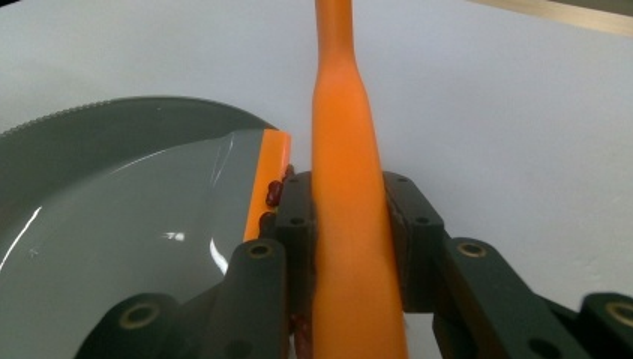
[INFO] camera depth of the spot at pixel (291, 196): 0.093 m
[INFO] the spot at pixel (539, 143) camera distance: 0.199 m
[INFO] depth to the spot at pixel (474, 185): 0.180 m
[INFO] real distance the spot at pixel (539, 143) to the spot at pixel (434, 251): 0.170 m
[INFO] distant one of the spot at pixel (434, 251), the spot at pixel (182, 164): the spot at pixel (182, 164)
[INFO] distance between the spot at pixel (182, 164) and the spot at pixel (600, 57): 0.323 m
